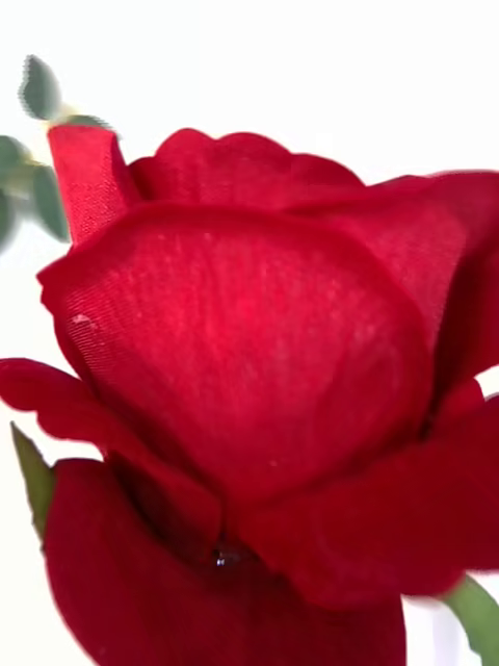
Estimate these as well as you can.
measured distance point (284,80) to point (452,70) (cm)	10.8
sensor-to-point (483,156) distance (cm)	26.5
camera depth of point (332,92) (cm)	26.5
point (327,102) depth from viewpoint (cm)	26.6
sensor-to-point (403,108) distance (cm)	26.6
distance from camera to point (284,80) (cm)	26.6
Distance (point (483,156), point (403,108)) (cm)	6.1
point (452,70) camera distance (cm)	26.0
